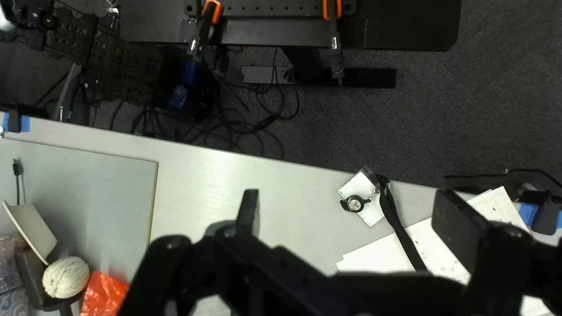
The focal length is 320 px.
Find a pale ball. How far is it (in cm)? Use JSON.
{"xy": [66, 277], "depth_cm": 63.9}
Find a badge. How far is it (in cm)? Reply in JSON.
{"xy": [361, 187], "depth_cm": 56.4}
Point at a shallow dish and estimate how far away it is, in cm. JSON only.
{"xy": [32, 228], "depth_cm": 63.6}
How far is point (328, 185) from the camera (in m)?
0.582
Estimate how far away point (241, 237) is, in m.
0.113
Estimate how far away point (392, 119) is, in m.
1.265
